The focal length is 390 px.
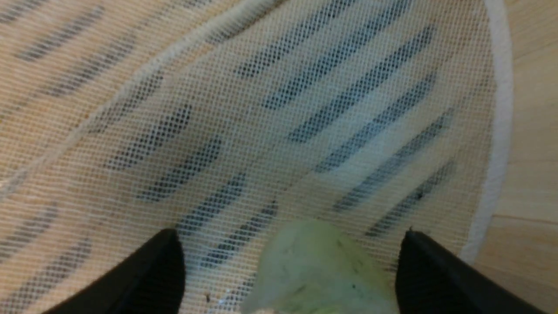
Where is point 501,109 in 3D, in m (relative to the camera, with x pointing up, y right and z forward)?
(0.018, 0.074, 0.132)

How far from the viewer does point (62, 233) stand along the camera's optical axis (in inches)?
4.36

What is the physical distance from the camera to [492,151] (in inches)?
5.20

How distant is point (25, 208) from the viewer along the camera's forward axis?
4.30 inches

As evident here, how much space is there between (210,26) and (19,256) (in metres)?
0.085

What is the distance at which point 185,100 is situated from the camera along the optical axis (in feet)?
0.390

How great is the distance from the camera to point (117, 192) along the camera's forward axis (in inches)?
4.51

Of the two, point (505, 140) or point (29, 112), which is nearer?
point (29, 112)

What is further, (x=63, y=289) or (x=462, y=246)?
(x=462, y=246)

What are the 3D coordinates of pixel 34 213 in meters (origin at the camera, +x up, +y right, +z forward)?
(-0.014, -0.068, 0.109)

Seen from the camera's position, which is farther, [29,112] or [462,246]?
[462,246]

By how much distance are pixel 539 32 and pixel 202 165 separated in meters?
0.111

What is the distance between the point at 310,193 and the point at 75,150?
70 mm

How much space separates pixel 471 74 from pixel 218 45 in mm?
86

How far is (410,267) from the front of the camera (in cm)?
10.7

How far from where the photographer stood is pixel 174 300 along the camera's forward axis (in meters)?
0.111

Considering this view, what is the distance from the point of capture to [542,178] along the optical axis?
115 mm

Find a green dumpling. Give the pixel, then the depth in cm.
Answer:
[320,271], 11.8 cm
